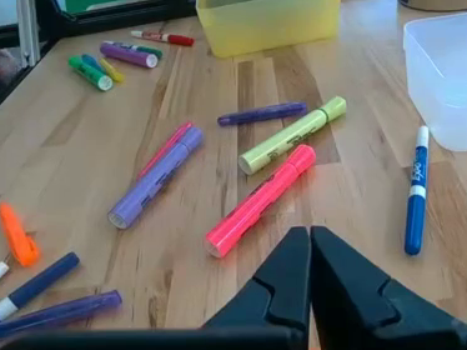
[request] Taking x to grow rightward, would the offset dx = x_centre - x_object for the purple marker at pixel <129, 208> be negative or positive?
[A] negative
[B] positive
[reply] [B]
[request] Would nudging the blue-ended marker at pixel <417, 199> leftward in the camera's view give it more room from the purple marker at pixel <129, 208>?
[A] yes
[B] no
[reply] [B]
